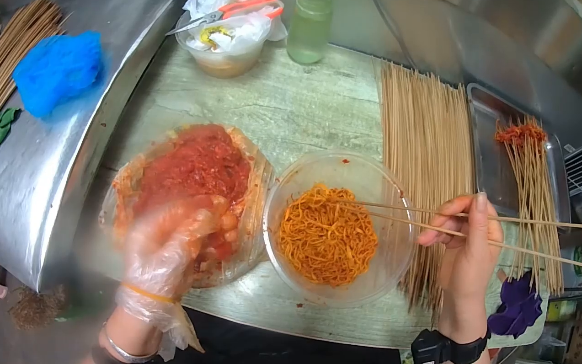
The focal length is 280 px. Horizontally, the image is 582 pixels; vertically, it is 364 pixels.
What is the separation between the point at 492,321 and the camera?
37.1 cm

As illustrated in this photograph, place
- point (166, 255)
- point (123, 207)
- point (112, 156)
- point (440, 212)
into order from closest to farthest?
point (166, 255) < point (440, 212) < point (123, 207) < point (112, 156)

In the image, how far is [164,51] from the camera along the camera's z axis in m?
0.49

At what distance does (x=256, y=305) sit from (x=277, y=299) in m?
0.03

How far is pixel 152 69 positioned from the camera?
476mm

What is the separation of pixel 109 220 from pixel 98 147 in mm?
110

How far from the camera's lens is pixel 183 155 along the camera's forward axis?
351mm

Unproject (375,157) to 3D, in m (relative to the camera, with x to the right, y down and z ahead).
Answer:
(0.141, -0.041, 0.453)

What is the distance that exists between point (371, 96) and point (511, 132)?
1.189ft

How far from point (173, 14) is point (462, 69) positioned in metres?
0.62

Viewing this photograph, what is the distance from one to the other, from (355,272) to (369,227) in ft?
0.21

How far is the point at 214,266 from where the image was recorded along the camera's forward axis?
317 mm

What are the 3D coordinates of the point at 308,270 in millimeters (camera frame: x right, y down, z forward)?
(23, 110, 335)

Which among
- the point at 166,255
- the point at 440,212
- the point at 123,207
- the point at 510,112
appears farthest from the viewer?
the point at 510,112

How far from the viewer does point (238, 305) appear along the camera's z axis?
14.29 inches

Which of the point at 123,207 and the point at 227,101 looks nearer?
the point at 123,207

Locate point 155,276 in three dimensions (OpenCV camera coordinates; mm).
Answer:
(-106, 74, 192)

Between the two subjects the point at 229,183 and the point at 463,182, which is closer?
the point at 229,183

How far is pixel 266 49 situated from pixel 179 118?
0.708 feet

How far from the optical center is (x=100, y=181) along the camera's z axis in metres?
0.39

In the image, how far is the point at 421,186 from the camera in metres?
0.43

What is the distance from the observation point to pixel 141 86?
0.46 metres

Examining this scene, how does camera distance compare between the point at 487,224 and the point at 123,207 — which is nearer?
the point at 487,224
